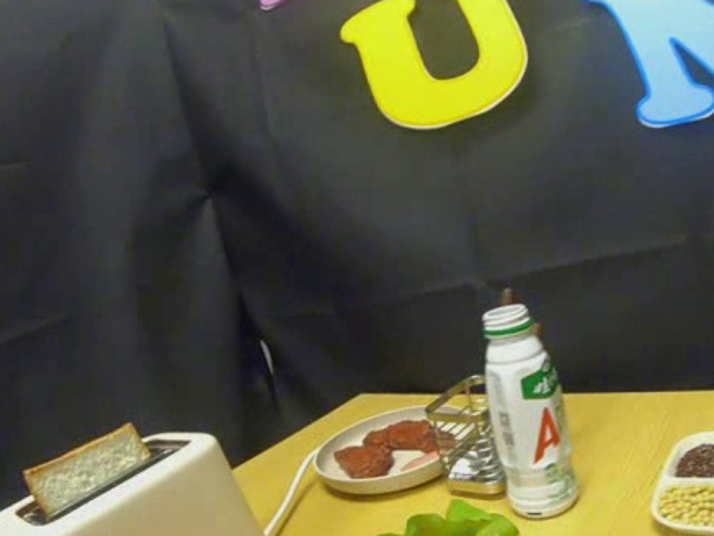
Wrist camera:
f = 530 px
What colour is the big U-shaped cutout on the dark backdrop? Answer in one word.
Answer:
Yellow
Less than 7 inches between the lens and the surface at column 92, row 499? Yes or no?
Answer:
no
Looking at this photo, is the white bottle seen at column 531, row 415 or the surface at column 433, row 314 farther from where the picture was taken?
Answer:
the surface at column 433, row 314
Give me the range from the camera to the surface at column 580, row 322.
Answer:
about 27.2 inches
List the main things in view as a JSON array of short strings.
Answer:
["toaster", "slice of bread", "plate of reddish-brown food", "wire basket", "bottle", "green leafy item", "divided dish", "table", "dark backdrop", "letter cutouts"]
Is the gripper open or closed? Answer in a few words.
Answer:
Can't tell, gripper not visible
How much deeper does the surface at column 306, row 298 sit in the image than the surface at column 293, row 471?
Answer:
about 14.9 inches
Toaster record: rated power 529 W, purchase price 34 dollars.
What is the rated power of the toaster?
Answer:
The toaster's rated power is 529 W.
